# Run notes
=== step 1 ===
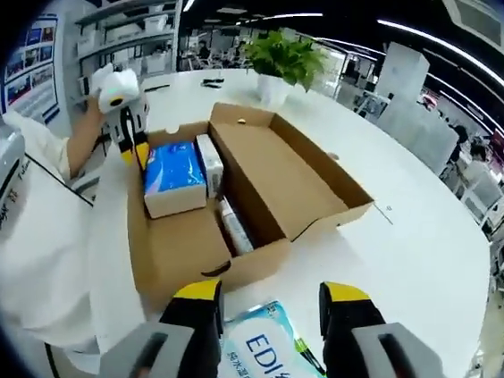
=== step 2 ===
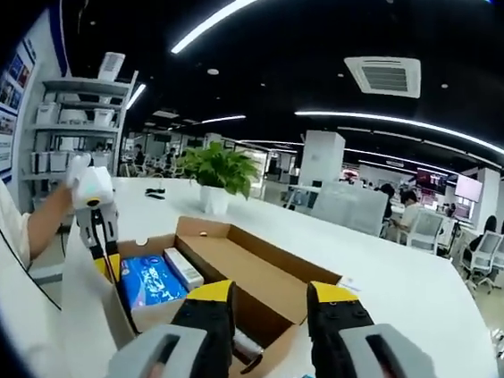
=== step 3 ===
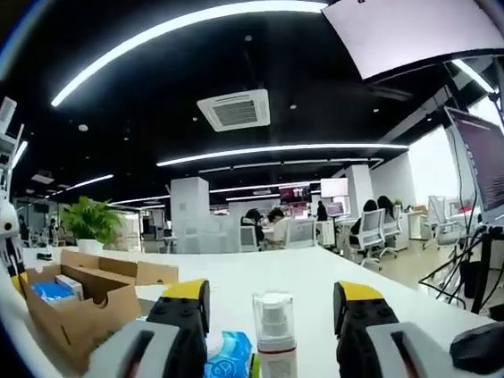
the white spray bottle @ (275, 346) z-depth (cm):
9.0
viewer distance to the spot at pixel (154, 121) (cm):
277.8
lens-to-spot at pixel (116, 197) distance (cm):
459.7
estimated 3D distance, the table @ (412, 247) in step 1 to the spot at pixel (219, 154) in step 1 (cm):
43.7
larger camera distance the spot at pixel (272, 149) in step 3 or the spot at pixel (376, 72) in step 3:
spot at pixel (272, 149) in step 3
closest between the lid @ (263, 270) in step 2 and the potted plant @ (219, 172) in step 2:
lid
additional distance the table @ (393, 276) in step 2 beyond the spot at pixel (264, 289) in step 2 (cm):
18.2
